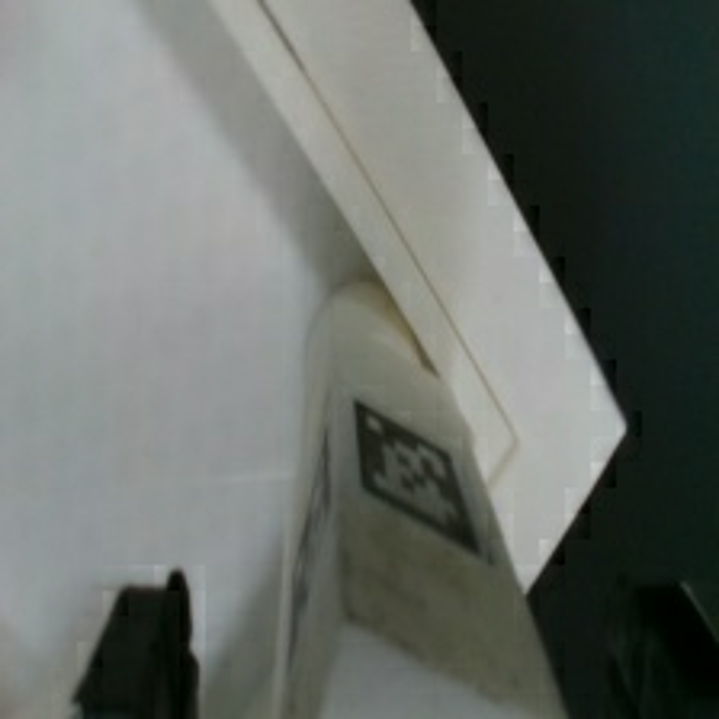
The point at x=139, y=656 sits 7.2 centimetres from the camera.
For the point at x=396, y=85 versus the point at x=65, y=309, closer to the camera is the point at x=396, y=85.
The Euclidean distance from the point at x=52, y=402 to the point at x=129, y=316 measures 2.6 centimetres.
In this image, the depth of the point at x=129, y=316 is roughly 13.6 centimetres.
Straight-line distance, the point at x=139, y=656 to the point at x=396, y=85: 7.4 centimetres.
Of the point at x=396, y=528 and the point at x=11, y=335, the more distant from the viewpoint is the point at x=11, y=335.
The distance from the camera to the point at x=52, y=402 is 13.9 centimetres.
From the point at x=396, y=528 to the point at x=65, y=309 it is 10.5 centimetres.
